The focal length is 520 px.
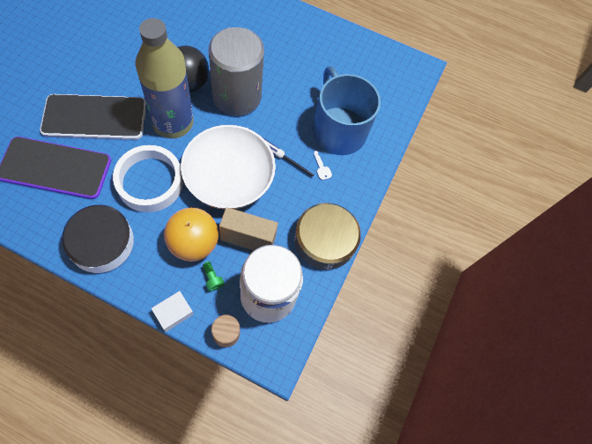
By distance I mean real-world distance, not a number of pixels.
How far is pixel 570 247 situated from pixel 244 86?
0.599 meters

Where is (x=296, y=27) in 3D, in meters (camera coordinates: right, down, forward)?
(0.000, -0.316, 0.841)

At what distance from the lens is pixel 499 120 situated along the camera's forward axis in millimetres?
1680

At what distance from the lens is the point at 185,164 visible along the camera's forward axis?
69.7 centimetres

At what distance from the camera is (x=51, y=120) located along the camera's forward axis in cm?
72.5

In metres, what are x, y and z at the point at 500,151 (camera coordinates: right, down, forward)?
(0.630, -0.216, 1.635)

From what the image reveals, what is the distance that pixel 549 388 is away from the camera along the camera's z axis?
0.732m

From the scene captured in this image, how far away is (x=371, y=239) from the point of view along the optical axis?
4.859ft

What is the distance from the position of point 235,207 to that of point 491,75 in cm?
137.6

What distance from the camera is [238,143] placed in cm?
73.4

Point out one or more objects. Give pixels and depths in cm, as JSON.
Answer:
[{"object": "box", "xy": [247, 229], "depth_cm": 64.2}, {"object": "can", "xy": [327, 235], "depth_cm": 67.0}, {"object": "mug", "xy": [344, 107], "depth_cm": 78.1}]

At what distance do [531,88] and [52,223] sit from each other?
1591mm

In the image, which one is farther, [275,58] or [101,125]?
[275,58]

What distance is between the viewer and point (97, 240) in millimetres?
637

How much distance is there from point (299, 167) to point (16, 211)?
392 mm

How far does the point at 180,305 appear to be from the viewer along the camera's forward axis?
2.077 ft

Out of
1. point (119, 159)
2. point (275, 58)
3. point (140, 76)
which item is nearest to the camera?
point (140, 76)

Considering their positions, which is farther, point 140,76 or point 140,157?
point 140,157
